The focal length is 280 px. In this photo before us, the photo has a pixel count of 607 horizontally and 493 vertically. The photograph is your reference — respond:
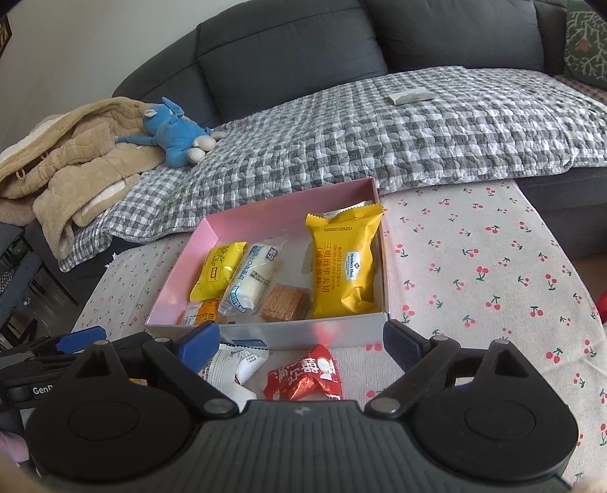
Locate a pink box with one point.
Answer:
[266,208]

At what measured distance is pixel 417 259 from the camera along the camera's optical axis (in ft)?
0.89

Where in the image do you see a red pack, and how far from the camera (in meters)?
(304, 375), 0.188 meters

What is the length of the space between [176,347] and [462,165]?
0.37m

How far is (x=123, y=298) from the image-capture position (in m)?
0.42

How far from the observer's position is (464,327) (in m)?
0.20

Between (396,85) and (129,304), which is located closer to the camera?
(129,304)

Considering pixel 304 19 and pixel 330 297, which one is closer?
pixel 330 297

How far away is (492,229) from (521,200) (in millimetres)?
80

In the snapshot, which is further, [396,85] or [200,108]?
[200,108]

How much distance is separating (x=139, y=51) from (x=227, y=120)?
2.264ft

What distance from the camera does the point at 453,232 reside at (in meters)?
0.28

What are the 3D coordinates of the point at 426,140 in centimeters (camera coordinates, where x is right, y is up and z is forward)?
(16.9, 15.8, 33.0)

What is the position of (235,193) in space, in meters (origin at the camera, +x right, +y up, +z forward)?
(-0.107, 0.105, 0.444)

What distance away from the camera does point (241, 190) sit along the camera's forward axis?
0.44 meters

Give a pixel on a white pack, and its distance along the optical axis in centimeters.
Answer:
(236, 364), 21.0 centimeters

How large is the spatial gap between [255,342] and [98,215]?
71.6 cm

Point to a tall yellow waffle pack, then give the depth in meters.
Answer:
[347,265], 0.226 meters

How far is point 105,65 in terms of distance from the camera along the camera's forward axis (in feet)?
2.95

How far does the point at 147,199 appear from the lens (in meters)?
0.59

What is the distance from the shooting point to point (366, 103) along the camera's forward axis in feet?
1.55
